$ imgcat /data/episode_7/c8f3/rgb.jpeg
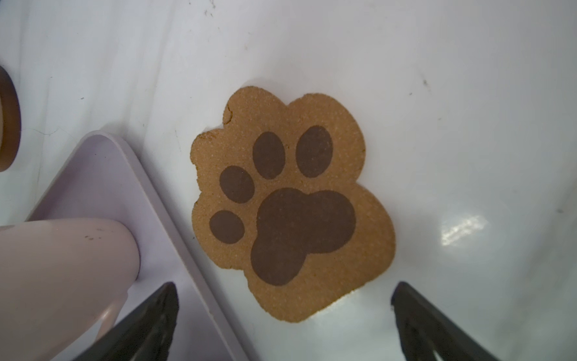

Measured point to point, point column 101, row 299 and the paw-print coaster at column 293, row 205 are 13.4 cm apart.
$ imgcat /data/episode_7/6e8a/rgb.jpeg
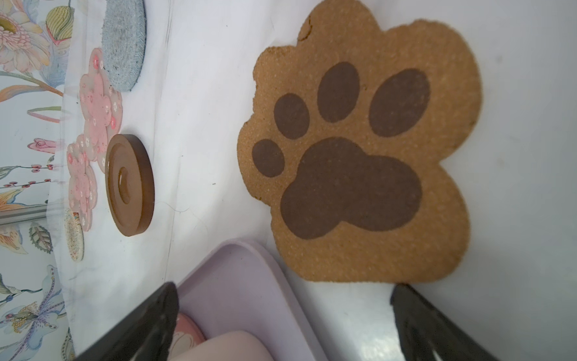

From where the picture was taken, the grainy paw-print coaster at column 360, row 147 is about 9.7 cm away.
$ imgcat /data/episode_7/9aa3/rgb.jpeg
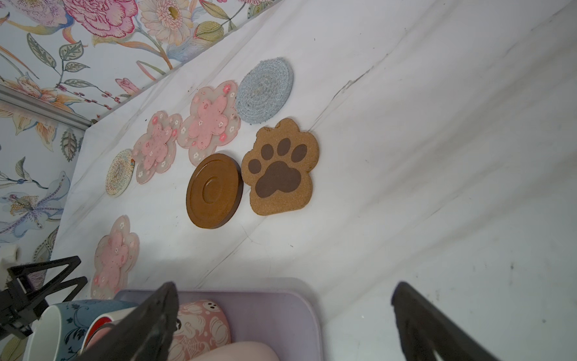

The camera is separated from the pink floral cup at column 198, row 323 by 23.7 cm.
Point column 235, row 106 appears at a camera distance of 36.0 cm.
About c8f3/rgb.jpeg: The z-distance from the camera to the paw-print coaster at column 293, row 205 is 12.5 cm.
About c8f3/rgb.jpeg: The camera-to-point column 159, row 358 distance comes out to 8.3 cm.
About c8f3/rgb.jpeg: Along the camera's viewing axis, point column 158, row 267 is 16.3 cm out.
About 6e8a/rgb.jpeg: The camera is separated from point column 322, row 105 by 10.4 cm.
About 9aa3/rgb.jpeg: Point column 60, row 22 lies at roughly 43.1 cm from the camera.
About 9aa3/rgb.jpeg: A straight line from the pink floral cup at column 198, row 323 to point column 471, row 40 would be 39.5 cm long.
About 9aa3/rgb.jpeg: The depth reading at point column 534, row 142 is 18.4 cm.
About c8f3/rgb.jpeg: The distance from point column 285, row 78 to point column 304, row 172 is 5.0 cm.
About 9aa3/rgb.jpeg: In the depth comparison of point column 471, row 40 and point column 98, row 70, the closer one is point column 471, row 40.
